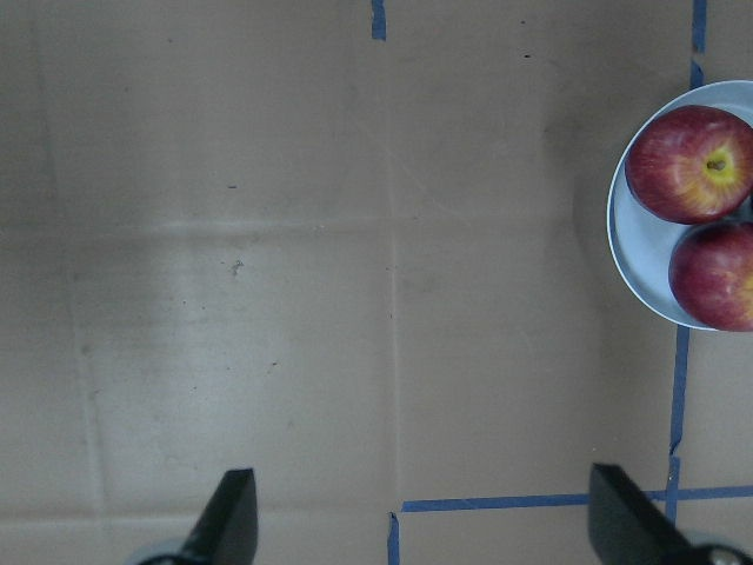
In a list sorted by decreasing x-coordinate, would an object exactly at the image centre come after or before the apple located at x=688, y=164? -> after
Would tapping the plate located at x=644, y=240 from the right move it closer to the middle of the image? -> yes
